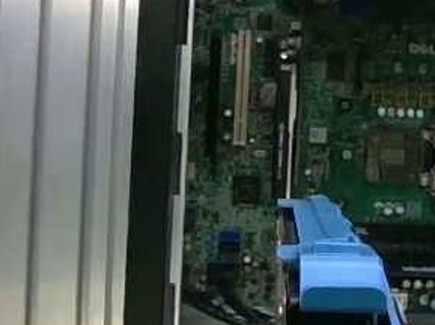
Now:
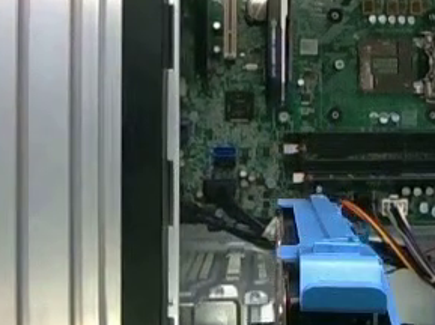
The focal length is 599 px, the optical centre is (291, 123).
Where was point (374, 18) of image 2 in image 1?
[383, 110]
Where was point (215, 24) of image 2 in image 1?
[227, 111]
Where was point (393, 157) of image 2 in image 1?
[395, 248]
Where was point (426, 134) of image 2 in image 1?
[430, 226]
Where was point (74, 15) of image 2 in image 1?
[90, 92]
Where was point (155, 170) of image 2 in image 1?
[157, 295]
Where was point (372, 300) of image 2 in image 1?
on the gripper
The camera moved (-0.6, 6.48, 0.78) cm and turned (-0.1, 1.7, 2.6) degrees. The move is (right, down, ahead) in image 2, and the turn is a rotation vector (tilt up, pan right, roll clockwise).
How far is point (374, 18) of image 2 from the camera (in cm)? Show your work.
In image 1: (383, 110)
Lens distortion: small
Without the rotation = (383, 110) rotated by (0.1, -1.7, -2.6) degrees = (364, 105)
Disparity in y = 105 - 18 = 87 px
Pixels from centre = 105 - 123 = -18 px
Depth = (focal length * move down - pixels from centre * move ahead) / disparity = (599 * 6.48 - (-18) * 0.78) / 87 = (3881.52 - (-14.04)) / 87 = 3895.56 / 87 = 44.8 cm
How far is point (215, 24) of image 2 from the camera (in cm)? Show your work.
In image 1: (227, 111)
Lens distortion: small
Without the rotation = (227, 111) rotated by (0.1, -1.7, -2.6) degrees = (208, 113)
Disparity in y = 113 - 24 = 89 px
Pixels from centre = 113 - 123 = -10 px
Depth = (focal length * move down - pixels from centre * move ahead) / disparity = (599 * 6.48 - (-10) * 0.78) / 89 = (3881.52 - (-7.8)) / 89 = 3889.32 / 89 = 43.7 cm
